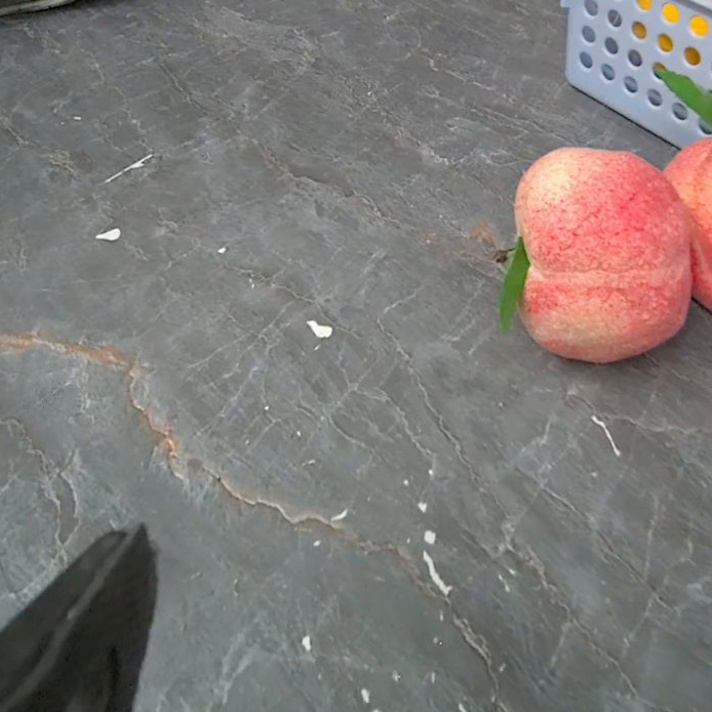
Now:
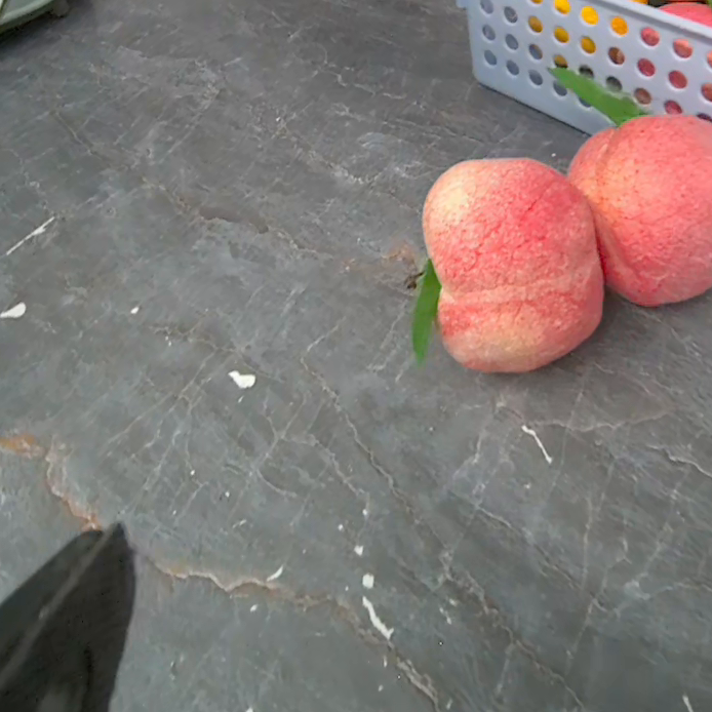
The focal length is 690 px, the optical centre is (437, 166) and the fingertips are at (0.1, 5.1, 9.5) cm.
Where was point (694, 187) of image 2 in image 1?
out of view
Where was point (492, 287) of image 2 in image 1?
[585, 269]
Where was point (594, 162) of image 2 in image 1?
[692, 168]
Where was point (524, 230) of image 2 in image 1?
[624, 219]
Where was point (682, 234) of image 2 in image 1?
out of view
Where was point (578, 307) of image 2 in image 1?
[666, 304]
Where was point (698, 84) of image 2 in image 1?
out of view
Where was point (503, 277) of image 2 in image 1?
[597, 261]
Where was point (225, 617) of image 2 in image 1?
[289, 547]
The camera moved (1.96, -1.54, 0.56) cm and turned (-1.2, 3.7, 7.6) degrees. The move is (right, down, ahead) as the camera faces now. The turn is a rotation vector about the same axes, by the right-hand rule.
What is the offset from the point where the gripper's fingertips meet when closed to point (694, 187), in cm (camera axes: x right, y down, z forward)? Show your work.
Same point in image 1: out of view, so can't triangulate
Depth by eye ~ 24.3 cm
Right of the camera = (x - centre x) * depth / focal length = (694 - 437) * 24.3 / 690 = 9.1 cm
Down from the camera = (y - centre y) * depth / focal length = (187 - 166) * 24.3 / 690 = 0.7 cm
From the fingertips = (right, down, depth) - fingertips = (9.1, 0.7, 24.3) - (0.1, 5.1, 9.5) = (9.0, -4.4, 14.8) cm
Between the fingers? no
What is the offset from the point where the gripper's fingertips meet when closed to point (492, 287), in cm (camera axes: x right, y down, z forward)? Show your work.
Same point in image 1: (585, 269)
Lens distortion: small
Corrected for the turn = (585, 269) rotated by (1.2, -3.7, -7.6) degrees = (550, 236)
Disparity in x = 550 - 492 = 58 px
Pixels from centre = 550 - 437 = 113 px
Depth = (focal length * move right - pixels from centre * move ahead) / disparity = (690 * 1.96 - 113 * 0.56) / 58 = (1352.4 - 63.28) / 58 = 1289.12 / 58 = 22.2 cm
Right of the camera ~ 1.8 cm
Down from the camera ~ 3.6 cm
From the fingertips = (right, down, depth) - fingertips = (1.8, 3.6, 22.2) - (0.1, 5.1, 9.5) = (1.7, -1.5, 12.7) cm
Between the fingers? no
